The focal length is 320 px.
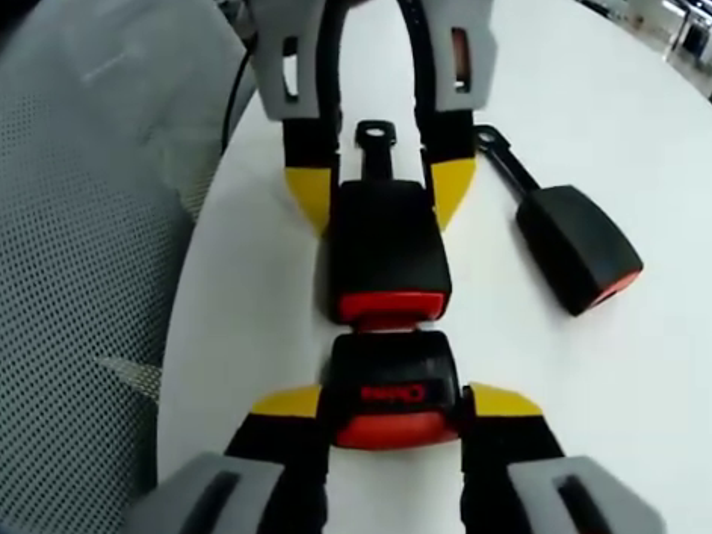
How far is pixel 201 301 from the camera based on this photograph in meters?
0.156

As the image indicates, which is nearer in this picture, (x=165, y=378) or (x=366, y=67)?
(x=165, y=378)

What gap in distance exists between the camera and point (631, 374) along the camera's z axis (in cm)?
12.3

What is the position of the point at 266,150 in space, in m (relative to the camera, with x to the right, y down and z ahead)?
(-0.065, -0.082, 0.213)

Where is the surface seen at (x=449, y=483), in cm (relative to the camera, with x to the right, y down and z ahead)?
(3.7, 9.3, 11.0)

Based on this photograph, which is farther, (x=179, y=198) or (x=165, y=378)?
(x=179, y=198)

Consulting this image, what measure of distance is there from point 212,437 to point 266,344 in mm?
54

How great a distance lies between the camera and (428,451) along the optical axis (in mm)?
118

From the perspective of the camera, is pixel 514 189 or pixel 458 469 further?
pixel 514 189

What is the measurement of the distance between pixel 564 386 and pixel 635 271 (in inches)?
2.89

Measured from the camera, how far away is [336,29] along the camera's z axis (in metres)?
0.099

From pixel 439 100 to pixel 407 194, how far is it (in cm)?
5.3

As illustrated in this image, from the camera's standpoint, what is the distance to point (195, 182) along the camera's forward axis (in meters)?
0.212

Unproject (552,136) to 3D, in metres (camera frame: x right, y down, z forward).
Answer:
(0.170, -0.112, 0.224)

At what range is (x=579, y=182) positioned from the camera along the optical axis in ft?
0.645

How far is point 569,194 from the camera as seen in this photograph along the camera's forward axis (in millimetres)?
155

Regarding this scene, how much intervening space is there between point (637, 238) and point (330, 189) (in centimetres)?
22.2

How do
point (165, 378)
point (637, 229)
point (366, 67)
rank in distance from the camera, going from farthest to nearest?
point (366, 67) → point (637, 229) → point (165, 378)

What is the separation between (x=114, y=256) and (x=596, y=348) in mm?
273

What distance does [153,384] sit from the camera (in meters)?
0.147

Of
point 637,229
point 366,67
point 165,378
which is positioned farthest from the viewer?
point 366,67

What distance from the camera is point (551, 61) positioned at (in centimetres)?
32.6

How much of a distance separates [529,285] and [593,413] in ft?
0.266
